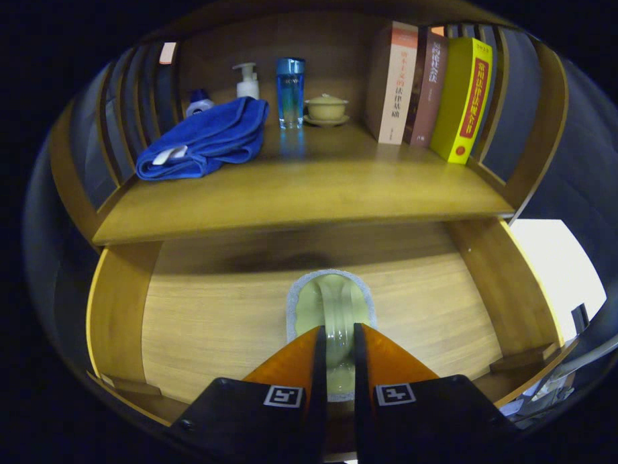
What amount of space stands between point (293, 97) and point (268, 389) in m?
0.459

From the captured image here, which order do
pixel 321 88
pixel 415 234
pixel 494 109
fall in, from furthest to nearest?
pixel 321 88
pixel 415 234
pixel 494 109

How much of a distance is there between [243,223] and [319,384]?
0.486ft

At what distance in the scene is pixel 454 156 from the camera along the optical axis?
0.262 meters

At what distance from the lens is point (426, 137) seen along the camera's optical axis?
0.300 m

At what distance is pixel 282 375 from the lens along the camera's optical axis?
0.077m

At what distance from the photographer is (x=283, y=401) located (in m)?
0.054

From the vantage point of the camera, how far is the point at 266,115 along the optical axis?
304 millimetres

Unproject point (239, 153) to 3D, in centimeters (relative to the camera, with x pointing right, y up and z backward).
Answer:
(-9.2, 11.6, -25.9)

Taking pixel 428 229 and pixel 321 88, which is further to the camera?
pixel 321 88

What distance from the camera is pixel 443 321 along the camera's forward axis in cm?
21.9

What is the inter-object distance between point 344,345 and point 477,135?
35.6cm

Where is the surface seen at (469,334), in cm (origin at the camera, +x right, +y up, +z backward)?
(20.5, -15.3, -19.9)

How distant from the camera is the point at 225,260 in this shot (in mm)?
305

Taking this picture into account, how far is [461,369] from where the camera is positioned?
0.167m

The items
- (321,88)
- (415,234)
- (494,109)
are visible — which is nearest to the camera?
(494,109)

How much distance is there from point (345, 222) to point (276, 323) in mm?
162

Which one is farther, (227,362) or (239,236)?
(239,236)

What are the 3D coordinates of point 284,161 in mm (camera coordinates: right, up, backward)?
(-33, 102, -266)

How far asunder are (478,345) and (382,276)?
0.181 meters

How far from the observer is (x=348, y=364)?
0.115 metres

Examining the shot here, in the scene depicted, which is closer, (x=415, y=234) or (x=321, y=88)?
(x=415, y=234)

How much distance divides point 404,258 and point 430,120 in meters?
0.263
